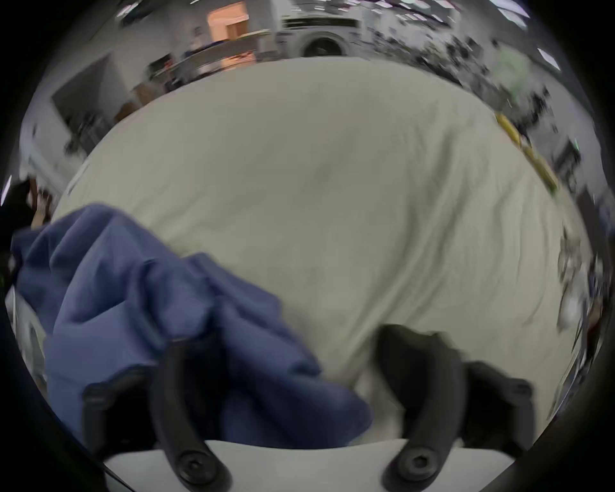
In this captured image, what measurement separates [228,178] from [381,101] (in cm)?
23.7

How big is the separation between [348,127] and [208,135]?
16.1 cm

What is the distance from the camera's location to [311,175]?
0.134 meters

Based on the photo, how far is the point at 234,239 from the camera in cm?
13.0

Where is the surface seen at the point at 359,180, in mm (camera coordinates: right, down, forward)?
(40, -51, 131)

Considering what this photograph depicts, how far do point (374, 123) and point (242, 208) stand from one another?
0.167 meters

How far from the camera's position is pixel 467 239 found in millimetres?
113

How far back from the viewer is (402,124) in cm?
16.8

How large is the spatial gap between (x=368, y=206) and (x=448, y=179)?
99 mm

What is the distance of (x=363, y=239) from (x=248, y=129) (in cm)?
16.4

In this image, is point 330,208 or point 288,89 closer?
point 330,208

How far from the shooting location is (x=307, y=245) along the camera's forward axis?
12.8 cm

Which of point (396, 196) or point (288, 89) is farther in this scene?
point (288, 89)

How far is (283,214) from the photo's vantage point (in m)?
0.131

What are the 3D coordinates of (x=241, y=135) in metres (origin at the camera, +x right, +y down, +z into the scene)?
(-0.070, -0.118, 0.162)

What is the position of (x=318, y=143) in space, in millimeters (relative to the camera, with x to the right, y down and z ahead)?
(10, -94, 149)

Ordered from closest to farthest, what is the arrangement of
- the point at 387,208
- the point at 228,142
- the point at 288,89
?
the point at 387,208
the point at 228,142
the point at 288,89

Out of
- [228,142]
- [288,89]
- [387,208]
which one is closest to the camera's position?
[387,208]

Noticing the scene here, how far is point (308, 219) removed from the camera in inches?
5.13

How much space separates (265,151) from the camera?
147 mm

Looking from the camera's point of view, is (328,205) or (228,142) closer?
(328,205)

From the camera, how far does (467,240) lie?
0.371 feet

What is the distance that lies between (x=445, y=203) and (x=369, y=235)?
0.265ft
